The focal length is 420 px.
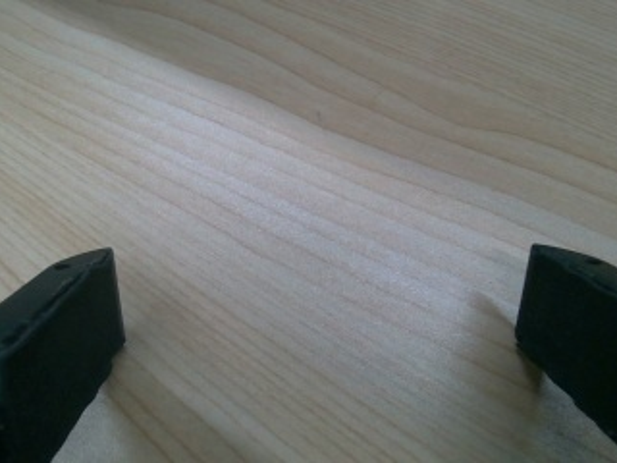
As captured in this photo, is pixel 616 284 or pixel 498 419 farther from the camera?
pixel 498 419

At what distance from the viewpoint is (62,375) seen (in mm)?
62

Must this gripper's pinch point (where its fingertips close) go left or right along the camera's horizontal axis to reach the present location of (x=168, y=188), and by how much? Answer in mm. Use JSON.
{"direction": "left", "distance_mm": 41}

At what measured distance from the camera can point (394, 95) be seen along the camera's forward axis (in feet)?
0.45

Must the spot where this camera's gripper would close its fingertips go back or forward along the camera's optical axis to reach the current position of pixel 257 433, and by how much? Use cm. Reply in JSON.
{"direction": "back", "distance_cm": 2.4}

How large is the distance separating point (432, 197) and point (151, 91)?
93mm

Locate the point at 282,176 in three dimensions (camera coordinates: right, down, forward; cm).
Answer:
(-0.8, -1.6, 11.9)

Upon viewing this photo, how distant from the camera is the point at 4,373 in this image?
50mm

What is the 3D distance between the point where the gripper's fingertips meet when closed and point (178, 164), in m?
0.05

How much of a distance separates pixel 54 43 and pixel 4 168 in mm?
53

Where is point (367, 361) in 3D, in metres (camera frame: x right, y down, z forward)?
(0.013, 0.030, 0.097)

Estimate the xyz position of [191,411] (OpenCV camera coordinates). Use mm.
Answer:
(-25, 39, 89)

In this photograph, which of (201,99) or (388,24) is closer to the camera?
(201,99)

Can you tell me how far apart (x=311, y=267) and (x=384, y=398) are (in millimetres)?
35

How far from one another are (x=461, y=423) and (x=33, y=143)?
136mm

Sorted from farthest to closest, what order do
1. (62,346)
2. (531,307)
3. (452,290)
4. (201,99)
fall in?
(201,99) > (452,290) > (531,307) > (62,346)

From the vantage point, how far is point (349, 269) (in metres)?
0.11

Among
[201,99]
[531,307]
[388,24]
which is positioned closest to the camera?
[531,307]

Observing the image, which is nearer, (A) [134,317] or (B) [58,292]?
(B) [58,292]

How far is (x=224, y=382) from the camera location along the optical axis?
0.09m

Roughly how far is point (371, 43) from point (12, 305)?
13.3cm

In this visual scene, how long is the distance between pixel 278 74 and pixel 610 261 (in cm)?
10.9

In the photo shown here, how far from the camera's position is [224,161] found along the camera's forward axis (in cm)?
12.0

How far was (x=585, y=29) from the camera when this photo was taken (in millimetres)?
155

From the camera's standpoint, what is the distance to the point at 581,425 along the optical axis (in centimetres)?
9.4

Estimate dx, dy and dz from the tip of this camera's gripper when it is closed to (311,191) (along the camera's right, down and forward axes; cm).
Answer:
(-0.1, -1.7, 0.4)

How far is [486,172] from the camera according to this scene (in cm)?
12.4
